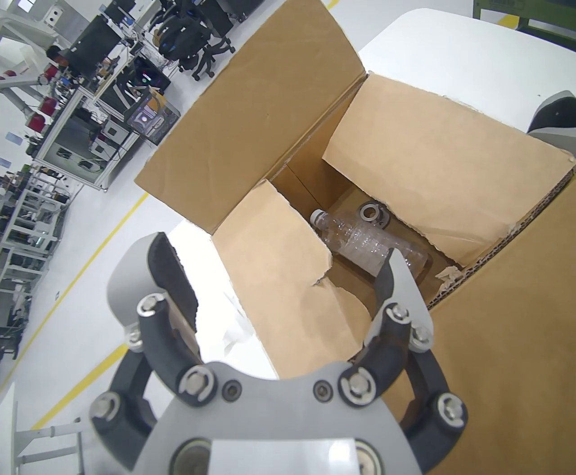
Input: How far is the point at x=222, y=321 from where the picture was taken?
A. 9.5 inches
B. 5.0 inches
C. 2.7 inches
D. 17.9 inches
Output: D
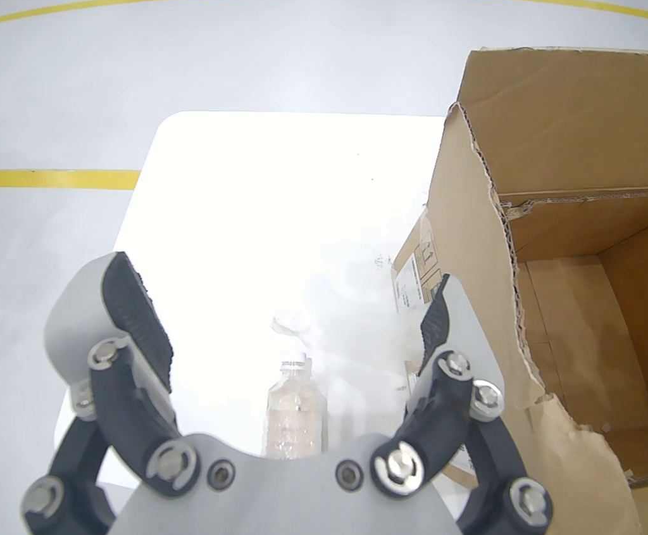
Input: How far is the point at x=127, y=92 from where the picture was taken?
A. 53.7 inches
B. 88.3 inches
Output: A
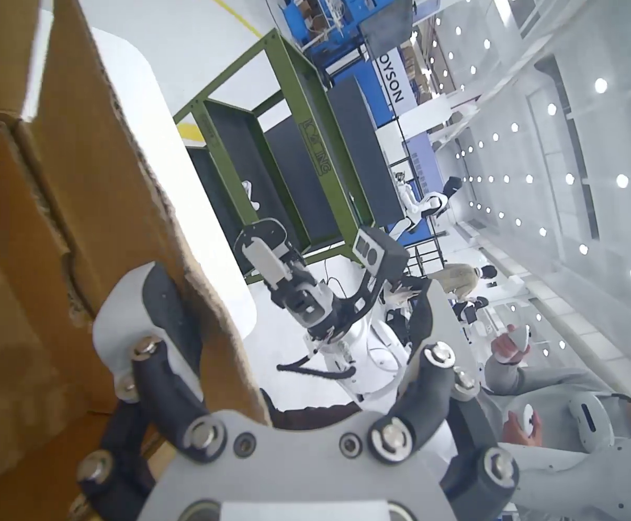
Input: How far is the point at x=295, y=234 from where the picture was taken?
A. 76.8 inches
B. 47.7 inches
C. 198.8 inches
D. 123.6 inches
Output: B
